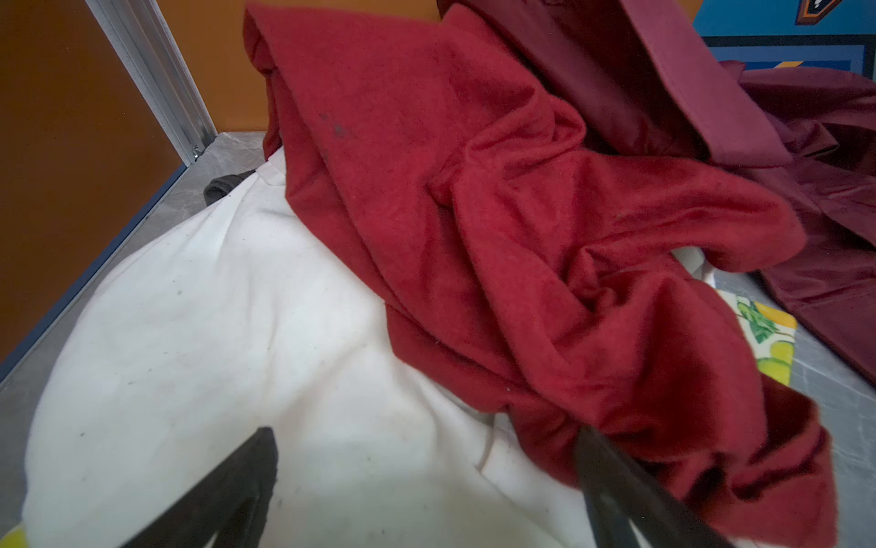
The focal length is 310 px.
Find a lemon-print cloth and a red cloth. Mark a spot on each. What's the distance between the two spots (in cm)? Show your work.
Lemon-print cloth: pixel (768, 324), depth ≈ 17.6 cm
Red cloth: pixel (509, 236), depth ≈ 13.2 cm
Gap across the image ≈ 16.6 cm
Depth gap = 17.6 − 13.2 = 4.4 cm
Distance = √(gap across the image² + depth gap²) = √(16.6² + 4.4²) = 17.2 cm
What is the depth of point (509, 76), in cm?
12.6
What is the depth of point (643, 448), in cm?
9.0
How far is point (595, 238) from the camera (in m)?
0.141
